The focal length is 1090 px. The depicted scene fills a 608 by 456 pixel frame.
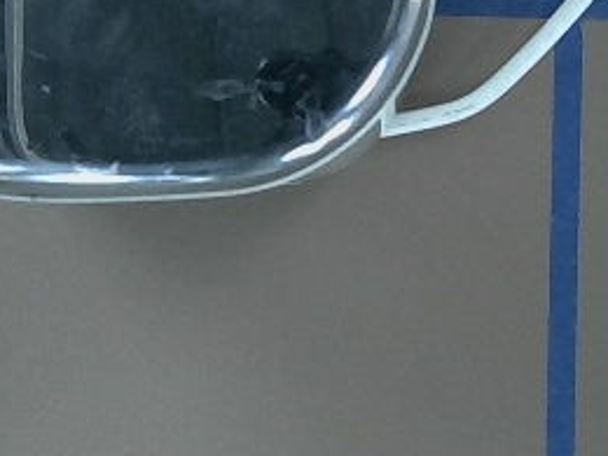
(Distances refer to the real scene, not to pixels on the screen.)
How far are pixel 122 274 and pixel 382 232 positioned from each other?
0.092m

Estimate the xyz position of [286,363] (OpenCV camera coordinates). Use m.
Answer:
(-0.006, 0.047, 0.387)

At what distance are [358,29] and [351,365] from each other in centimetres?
20.5

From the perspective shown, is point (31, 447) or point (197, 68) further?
point (31, 447)

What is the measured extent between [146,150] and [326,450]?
209 millimetres

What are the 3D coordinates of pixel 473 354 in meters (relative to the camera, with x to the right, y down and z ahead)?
(0.060, 0.044, 0.382)

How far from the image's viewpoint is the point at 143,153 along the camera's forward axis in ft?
0.667

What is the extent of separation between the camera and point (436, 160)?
0.379m

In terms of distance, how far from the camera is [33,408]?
15.53 inches

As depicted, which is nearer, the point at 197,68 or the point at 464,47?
the point at 197,68

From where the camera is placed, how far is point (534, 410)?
38.1 cm

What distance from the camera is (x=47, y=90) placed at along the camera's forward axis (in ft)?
0.665

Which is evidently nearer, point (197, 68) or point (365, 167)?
point (197, 68)

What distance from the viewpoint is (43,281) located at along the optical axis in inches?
15.44

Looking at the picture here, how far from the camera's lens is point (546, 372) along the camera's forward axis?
1.248ft

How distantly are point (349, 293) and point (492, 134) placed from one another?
7.5 centimetres

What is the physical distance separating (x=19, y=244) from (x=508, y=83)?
0.592 feet

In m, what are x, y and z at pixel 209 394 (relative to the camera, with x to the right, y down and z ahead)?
(-0.033, 0.058, 0.390)

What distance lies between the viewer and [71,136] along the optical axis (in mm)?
204

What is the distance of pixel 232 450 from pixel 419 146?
0.125 meters

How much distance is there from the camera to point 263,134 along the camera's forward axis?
20.1 cm
